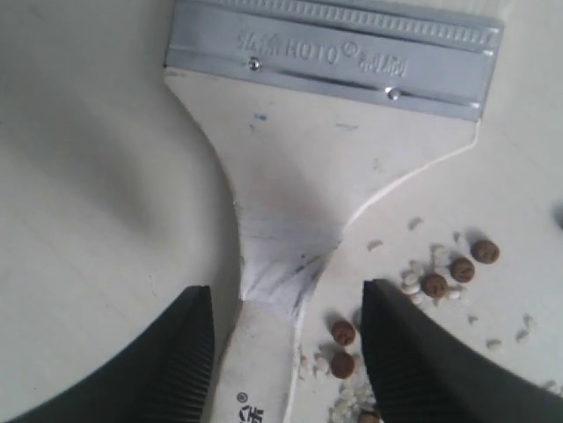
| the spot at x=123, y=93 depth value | 14.5 centimeters |
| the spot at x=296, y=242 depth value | 13.7 centimeters |
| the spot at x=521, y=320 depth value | 13.5 centimeters |
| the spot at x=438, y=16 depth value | 13.1 centimeters |
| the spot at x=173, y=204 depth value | 14.6 centimeters |
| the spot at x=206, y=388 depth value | 11.2 centimeters |
